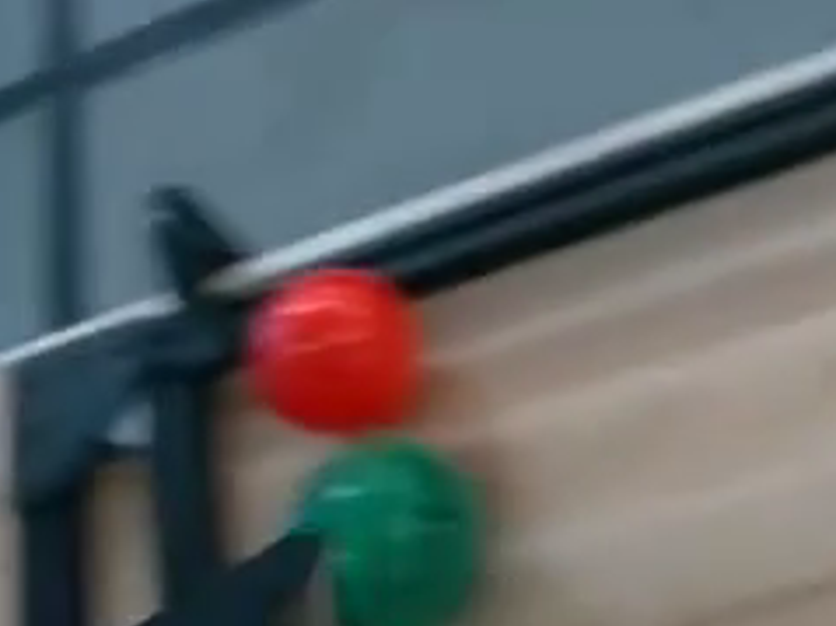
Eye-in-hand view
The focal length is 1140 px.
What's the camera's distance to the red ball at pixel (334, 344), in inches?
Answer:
14.3 inches
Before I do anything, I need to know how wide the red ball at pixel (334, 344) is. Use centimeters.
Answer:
5.5 centimeters
